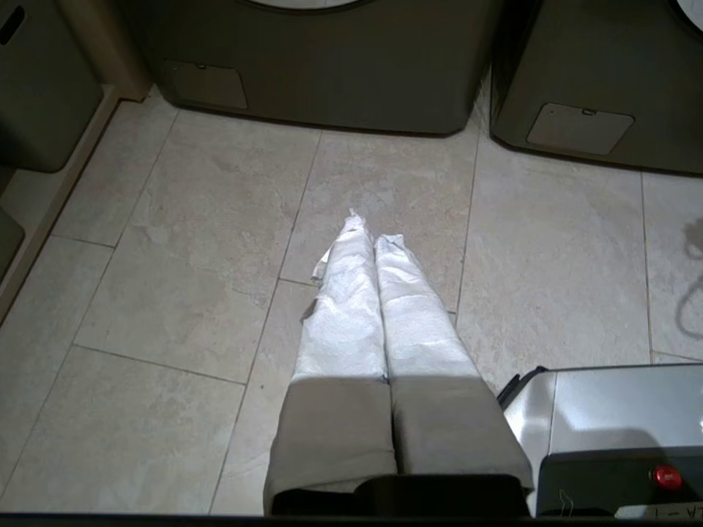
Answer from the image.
The estimated depth of the spot at pixel 146,503 from the camera is 78.0 cm.
The spot at pixel 577,339 and the spot at pixel 684,405 sit about 31.0 cm from each other.
The range from the camera to the spot at pixel 83,439 is 82.4 cm.
Between the spot at pixel 108,36 and the spot at pixel 684,405, the lens is nearest to the spot at pixel 684,405.
As the crow flies, the spot at pixel 108,36 to the spot at pixel 216,240 is 48.8 cm.
